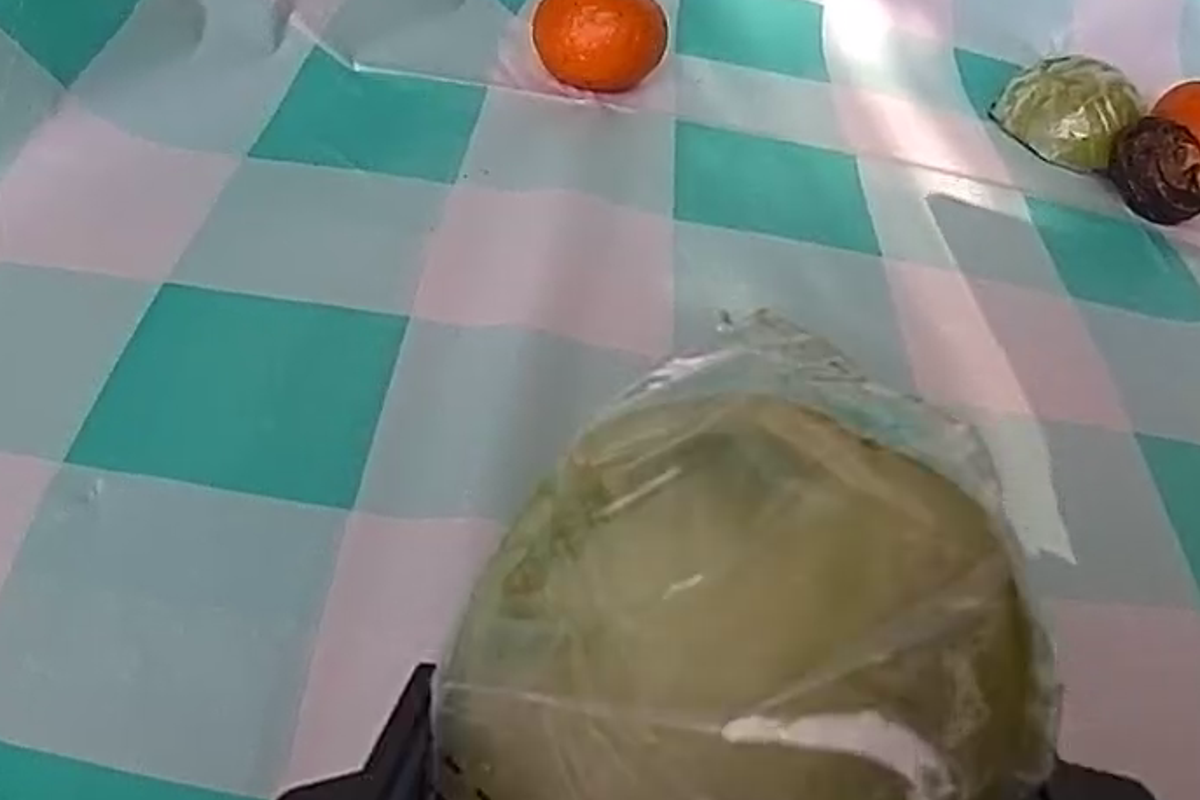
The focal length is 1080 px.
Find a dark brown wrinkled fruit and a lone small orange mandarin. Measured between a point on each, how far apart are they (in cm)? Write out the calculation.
Dark brown wrinkled fruit: at (1164, 170), depth ≈ 33.4 cm
Lone small orange mandarin: at (601, 34), depth ≈ 30.2 cm
Offset across the image ≈ 18.7 cm
Depth offset = 33.4 − 30.2 = 3.2 cm
Distance = √(offset across the image² + depth offset²) = √(18.7² + 3.2²) = 19.0 cm
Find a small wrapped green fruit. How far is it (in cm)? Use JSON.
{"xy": [1069, 112], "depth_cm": 35.4}
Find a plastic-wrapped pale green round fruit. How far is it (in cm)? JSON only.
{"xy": [750, 696], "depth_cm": 8.9}
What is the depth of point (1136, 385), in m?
0.267
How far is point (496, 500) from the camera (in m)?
0.188
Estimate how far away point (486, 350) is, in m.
0.218
